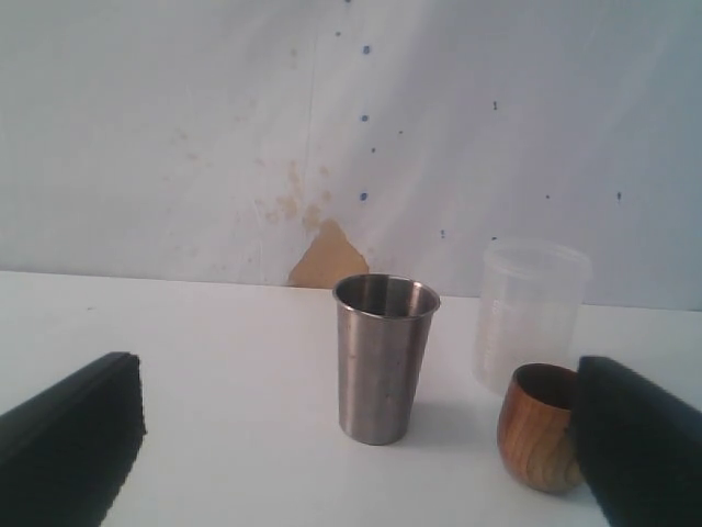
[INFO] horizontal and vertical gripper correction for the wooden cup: 132 mm to the right, then 187 mm down
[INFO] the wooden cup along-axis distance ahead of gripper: 218 mm
